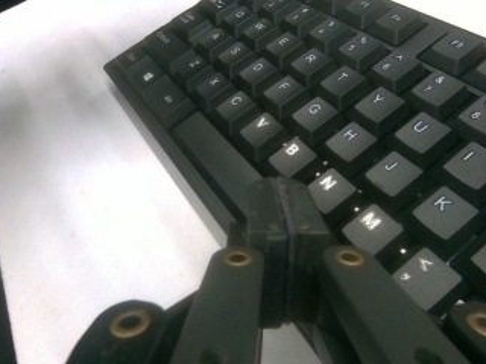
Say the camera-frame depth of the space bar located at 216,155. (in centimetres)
13.1 centimetres
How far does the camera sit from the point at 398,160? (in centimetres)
10.8 centimetres
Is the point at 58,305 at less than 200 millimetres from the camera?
Yep
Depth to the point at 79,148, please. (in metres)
0.179 metres
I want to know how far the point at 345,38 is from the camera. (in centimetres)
14.8 centimetres
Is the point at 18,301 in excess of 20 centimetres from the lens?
Nope
